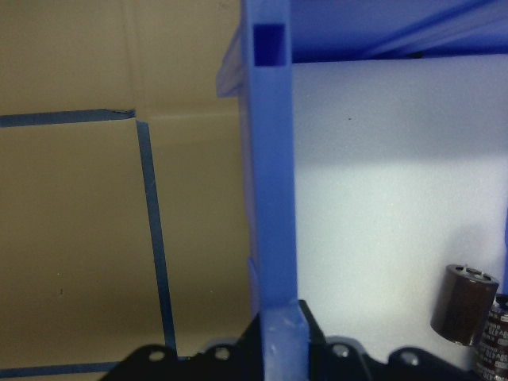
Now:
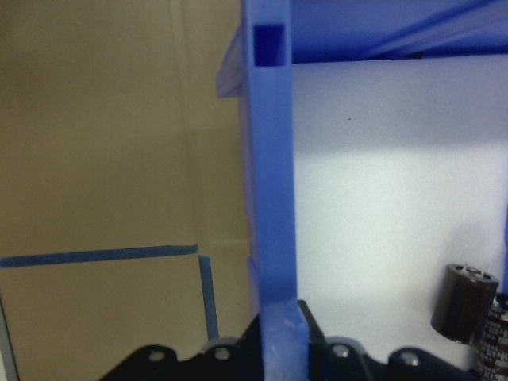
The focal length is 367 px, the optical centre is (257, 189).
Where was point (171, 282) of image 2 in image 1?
[109, 150]
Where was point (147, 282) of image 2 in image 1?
[84, 149]
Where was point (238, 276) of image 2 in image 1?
[179, 145]
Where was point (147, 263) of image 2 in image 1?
[83, 129]
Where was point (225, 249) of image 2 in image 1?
[164, 115]
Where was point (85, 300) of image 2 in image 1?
[20, 169]
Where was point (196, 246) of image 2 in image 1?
[134, 111]
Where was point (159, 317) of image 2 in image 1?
[98, 188]
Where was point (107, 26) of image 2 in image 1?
out of view
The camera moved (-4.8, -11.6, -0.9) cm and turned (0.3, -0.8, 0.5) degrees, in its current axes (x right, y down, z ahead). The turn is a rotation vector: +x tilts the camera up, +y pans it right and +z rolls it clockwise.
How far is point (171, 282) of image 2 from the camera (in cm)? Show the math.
Match in image 1: (109, 150)
Lens distortion: small
With the camera's turn undone = (109, 150) rotated by (-0.3, 0.8, -0.5) degrees = (115, 153)
Shift in y = 153 − 282 = -129 px
Pixels from centre = 153 − 189 = -36 px
Depth = (focal length × move down − pixels from centre × move ahead) ÷ shift = (367 × (-11.6) − (-36) × (-0.9)) ÷ (-129) = (-4257.2 − 32.4) ÷ (-129) = -4289.6 ÷ (-129) = 33.3 cm
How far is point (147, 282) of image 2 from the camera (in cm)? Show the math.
Match in image 1: (84, 149)
Lens distortion: small
With the camera's turn undone = (84, 149) rotated by (-0.3, 0.8, -0.5) degrees = (90, 153)
Shift in y = 153 − 282 = -129 px
Pixels from centre = 153 − 189 = -36 px
Depth = (focal length × move down − pixels from centre × move ahead) ÷ shift = (367 × (-11.6) − (-36) × (-0.9)) ÷ (-129) = (-4257.2 − 32.4) ÷ (-129) = -4289.6 ÷ (-129) = 33.3 cm
